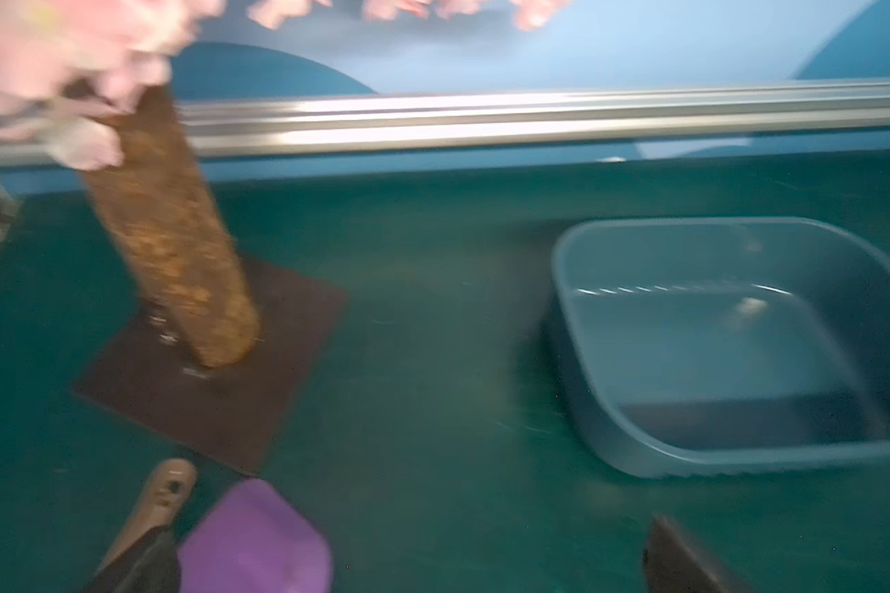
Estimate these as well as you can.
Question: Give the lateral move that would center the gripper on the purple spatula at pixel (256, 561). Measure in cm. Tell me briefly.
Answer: Estimate: 7.7 cm left.

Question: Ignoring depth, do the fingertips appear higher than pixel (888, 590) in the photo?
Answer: Yes.

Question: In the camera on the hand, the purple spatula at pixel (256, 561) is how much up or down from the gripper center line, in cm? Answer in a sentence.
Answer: Offset is 14.8 cm down.

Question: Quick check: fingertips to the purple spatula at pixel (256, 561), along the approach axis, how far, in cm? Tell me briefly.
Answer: Close to 8.4 cm.

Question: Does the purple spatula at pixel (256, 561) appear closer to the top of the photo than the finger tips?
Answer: No.

